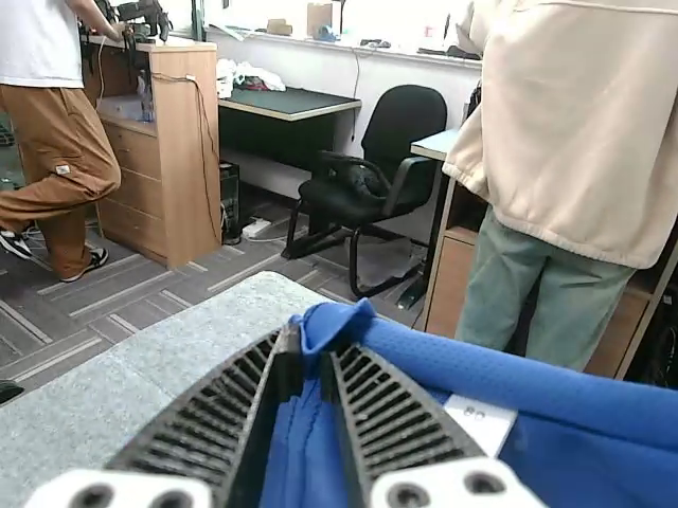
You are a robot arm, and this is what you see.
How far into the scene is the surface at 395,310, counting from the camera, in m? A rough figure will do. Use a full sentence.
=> The depth of the surface at 395,310 is 2.1 m.
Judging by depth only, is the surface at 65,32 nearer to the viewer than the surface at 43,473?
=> no
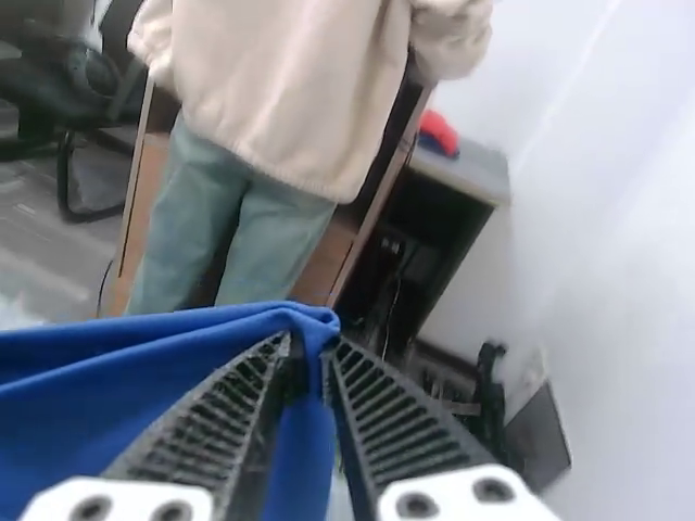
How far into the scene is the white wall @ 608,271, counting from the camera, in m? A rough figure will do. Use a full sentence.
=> The depth of the white wall @ 608,271 is 1.2 m.
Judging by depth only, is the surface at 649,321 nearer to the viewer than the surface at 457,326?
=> yes
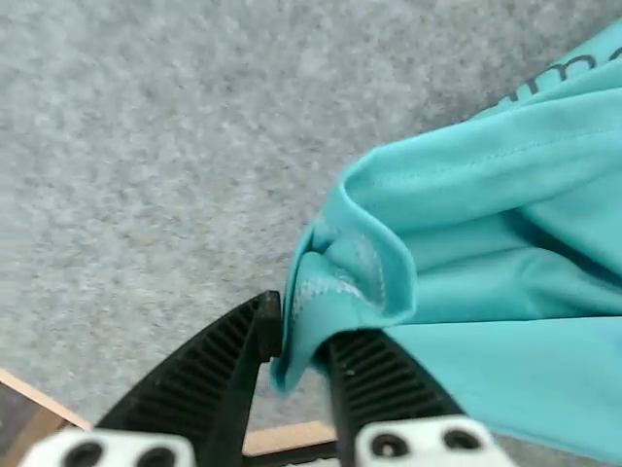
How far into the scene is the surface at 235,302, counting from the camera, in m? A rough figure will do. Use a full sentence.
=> The depth of the surface at 235,302 is 0.2 m.
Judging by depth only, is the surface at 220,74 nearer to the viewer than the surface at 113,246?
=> yes
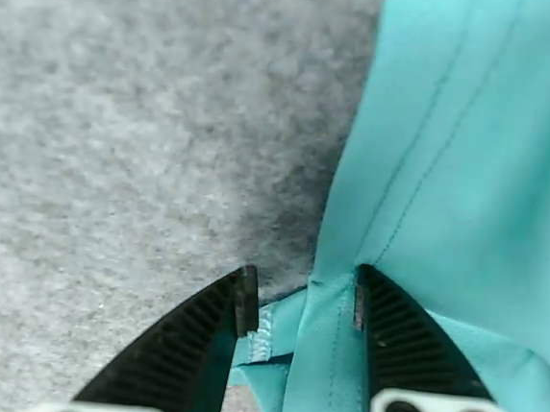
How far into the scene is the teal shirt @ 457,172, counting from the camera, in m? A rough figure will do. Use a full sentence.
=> The depth of the teal shirt @ 457,172 is 0.1 m.
